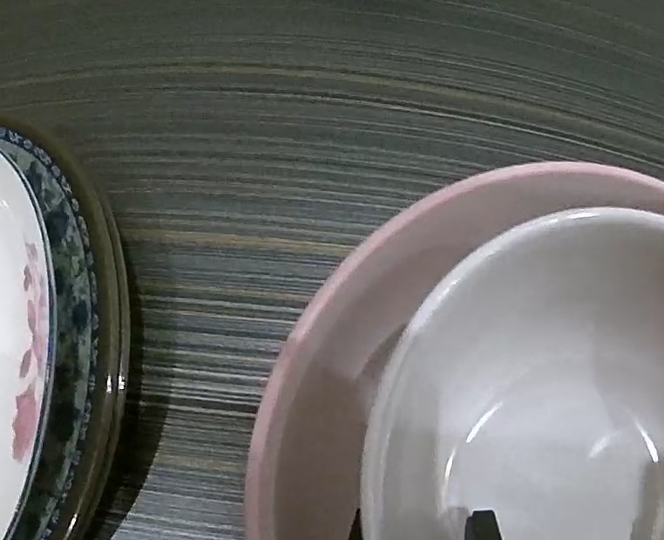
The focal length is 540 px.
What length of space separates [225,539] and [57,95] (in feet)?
0.609

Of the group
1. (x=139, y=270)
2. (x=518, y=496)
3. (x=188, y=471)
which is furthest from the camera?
(x=139, y=270)

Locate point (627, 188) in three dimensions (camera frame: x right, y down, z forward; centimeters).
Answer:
(7.4, -2.4, 12.2)

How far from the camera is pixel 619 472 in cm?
12.8

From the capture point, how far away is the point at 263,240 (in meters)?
0.175

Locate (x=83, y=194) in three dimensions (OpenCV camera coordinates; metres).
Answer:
(-0.080, -0.027, 0.157)

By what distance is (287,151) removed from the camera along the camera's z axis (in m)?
0.184

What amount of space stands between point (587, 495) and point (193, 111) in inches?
7.32

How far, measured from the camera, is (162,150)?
187 mm

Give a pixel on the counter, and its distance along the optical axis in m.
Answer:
[432, 68], 0.195 m

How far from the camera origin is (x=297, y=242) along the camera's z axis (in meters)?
0.174

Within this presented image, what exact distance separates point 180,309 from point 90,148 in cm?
7.8

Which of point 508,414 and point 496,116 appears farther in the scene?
point 496,116

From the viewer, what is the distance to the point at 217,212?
178 mm

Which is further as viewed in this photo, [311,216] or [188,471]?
[311,216]

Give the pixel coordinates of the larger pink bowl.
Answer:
(328, 338)

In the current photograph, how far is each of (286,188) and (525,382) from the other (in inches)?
3.93

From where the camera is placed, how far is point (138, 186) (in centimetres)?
18.3

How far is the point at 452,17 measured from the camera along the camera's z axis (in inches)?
8.01

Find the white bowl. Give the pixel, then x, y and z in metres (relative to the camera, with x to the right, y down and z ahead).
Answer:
(606, 390), at (0.075, 0.031, 0.129)
